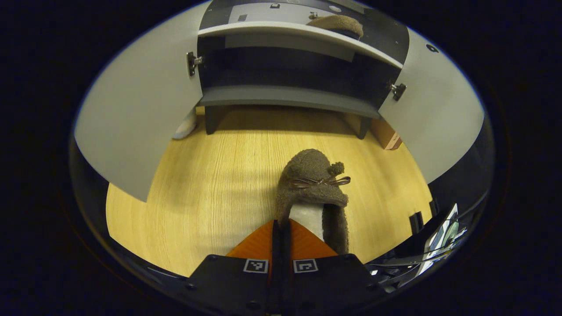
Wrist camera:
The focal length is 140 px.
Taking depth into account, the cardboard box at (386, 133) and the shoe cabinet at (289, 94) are 14.6 in apart.
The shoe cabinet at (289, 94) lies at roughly 11.0 in from the camera.
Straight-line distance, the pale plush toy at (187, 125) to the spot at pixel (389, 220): 24.0 in.
